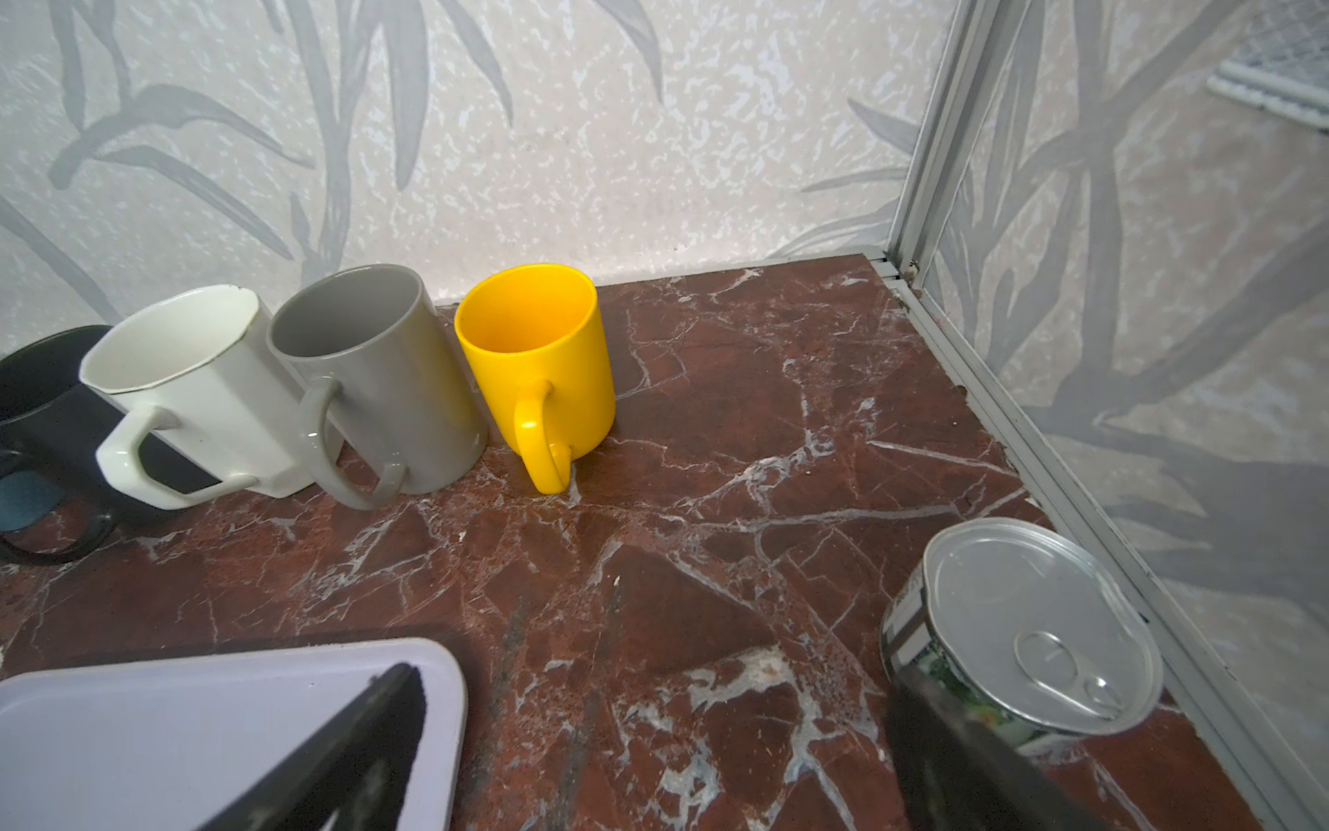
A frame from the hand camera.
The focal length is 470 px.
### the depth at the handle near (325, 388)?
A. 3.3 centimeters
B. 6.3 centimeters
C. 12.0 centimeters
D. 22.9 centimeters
D. 22.9 centimeters

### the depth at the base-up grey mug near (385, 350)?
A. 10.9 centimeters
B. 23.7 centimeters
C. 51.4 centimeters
B. 23.7 centimeters

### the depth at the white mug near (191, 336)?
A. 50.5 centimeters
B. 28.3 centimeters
B. 28.3 centimeters

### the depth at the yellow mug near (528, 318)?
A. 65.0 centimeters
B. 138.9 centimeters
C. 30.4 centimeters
C. 30.4 centimeters

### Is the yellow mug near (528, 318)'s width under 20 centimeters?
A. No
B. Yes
B. Yes

